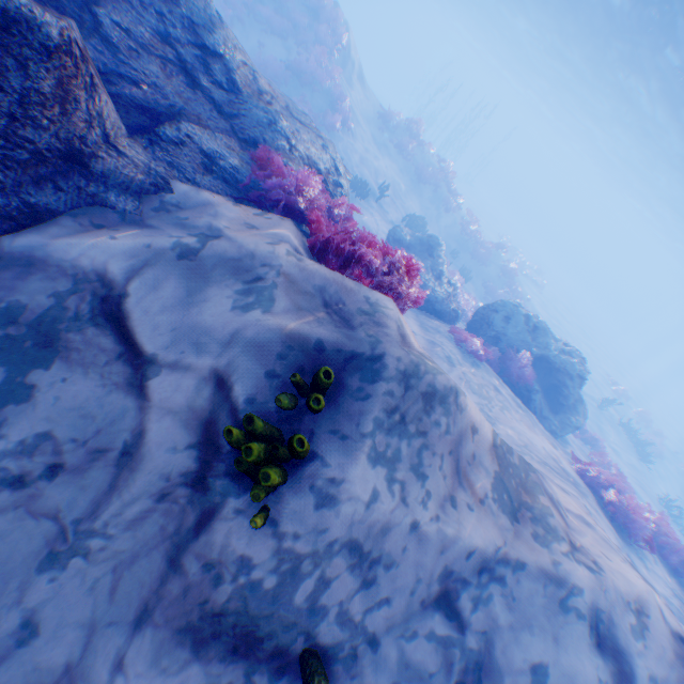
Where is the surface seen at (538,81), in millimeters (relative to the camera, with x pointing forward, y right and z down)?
(39250, 22507, -29867)

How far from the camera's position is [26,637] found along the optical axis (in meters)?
2.55

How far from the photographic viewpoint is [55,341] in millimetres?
3066

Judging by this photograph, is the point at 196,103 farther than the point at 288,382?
Yes

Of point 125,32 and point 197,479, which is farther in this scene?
point 125,32

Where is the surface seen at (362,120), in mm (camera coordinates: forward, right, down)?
(20391, 1243, -13222)

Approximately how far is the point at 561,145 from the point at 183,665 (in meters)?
77.8

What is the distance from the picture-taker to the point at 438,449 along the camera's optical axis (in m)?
3.28

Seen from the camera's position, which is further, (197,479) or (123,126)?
(123,126)

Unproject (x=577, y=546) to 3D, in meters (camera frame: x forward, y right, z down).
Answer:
(4.02, 2.77, 2.41)

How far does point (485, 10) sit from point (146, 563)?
49.7m

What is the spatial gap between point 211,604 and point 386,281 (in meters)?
3.46

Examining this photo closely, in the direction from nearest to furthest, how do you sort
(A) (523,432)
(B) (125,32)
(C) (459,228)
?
(B) (125,32), (A) (523,432), (C) (459,228)

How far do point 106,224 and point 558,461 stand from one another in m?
10.4

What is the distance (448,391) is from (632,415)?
100 ft

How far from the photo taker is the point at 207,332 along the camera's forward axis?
10.1 feet

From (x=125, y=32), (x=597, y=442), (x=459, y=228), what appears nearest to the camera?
(x=125, y=32)

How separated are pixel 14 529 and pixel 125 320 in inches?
72.1

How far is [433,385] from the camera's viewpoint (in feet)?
11.2

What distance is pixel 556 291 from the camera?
136 ft

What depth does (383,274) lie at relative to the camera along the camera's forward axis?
4.14 meters

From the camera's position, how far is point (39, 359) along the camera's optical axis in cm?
301

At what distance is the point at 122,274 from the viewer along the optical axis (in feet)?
10.8
